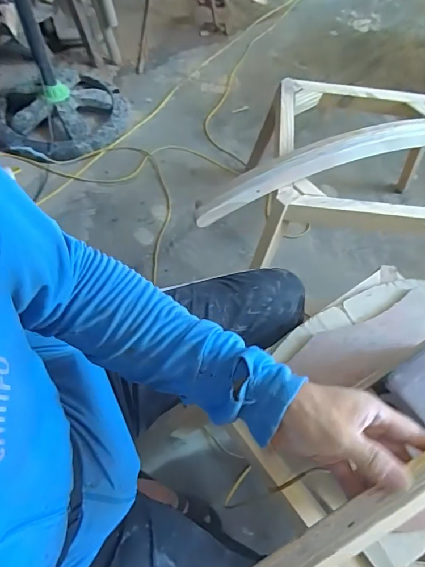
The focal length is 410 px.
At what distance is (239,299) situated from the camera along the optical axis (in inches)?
23.70

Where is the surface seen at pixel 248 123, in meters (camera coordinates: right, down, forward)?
(0.150, -0.632, 1.684)

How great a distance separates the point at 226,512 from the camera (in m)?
0.903

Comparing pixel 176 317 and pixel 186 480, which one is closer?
pixel 176 317

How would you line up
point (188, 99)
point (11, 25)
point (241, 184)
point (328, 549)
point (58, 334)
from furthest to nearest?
point (188, 99) > point (11, 25) > point (241, 184) > point (58, 334) > point (328, 549)

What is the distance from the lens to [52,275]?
0.327 m

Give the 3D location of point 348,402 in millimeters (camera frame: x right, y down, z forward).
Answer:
(112, 98, 324)

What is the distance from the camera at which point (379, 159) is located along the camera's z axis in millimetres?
1408

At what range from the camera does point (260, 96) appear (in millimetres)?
1643

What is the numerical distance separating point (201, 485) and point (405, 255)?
0.934m

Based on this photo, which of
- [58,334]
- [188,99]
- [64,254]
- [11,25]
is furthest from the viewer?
[188,99]

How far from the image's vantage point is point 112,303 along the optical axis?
14.45 inches

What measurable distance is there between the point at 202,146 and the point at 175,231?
0.383m

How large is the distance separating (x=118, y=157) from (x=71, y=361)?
1.194 meters

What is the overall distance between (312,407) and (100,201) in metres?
1.247

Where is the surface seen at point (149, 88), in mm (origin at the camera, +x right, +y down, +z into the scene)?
(-241, -762, 1720)

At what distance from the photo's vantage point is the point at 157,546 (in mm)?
484

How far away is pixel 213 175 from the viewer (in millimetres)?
1460

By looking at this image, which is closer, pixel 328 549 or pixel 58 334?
pixel 328 549

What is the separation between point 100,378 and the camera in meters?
0.506

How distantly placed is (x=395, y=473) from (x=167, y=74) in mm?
1821

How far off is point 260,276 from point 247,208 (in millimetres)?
726

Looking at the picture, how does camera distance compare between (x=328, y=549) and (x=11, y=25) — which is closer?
(x=328, y=549)
